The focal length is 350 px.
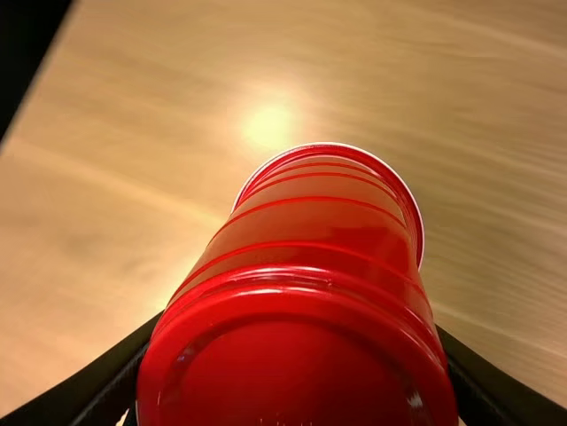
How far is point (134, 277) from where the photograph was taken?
1.090ft

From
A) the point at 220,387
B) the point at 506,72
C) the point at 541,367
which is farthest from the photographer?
the point at 506,72

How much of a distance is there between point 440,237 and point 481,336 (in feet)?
0.319

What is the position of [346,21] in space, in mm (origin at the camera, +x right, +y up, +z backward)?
(63, 198, -359)

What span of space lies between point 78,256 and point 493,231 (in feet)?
1.317

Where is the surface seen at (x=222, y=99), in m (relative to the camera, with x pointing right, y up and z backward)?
(-0.065, 0.113, -0.352)

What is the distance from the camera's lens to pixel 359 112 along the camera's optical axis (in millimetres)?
346

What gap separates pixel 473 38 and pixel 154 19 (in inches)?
13.15

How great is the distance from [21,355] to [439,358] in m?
0.399

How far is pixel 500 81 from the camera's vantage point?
0.346m

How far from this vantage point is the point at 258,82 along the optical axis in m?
0.354

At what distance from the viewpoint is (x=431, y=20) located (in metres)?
0.356

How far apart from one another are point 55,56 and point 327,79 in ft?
0.947

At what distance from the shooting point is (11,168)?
350 mm

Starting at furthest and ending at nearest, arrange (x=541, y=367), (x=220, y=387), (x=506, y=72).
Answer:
1. (x=506, y=72)
2. (x=541, y=367)
3. (x=220, y=387)

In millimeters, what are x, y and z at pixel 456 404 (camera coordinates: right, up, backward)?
(33, -38, -67)

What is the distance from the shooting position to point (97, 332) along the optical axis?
32.6 centimetres

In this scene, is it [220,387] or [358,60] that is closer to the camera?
[220,387]

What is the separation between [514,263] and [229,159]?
0.953 feet

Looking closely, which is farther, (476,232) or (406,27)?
(406,27)

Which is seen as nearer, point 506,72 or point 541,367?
point 541,367

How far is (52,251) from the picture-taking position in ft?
1.108

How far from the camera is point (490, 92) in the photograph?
0.345 meters
